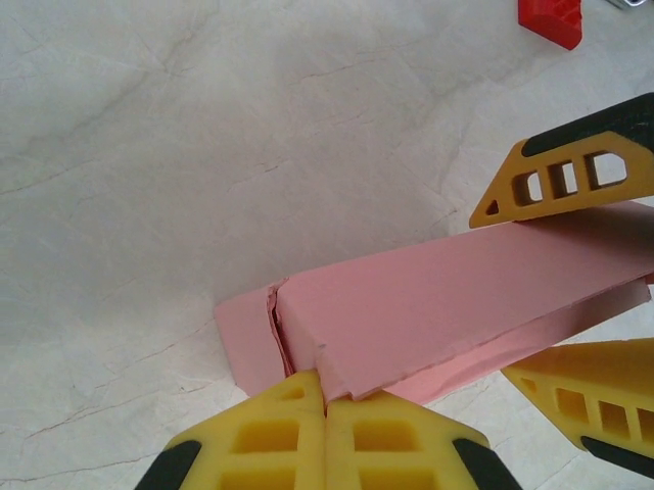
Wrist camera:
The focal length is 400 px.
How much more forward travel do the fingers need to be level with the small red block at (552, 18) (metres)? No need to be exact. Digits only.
0.30
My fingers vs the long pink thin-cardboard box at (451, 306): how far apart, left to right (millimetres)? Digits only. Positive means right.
+31
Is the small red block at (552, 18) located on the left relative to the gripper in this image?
no
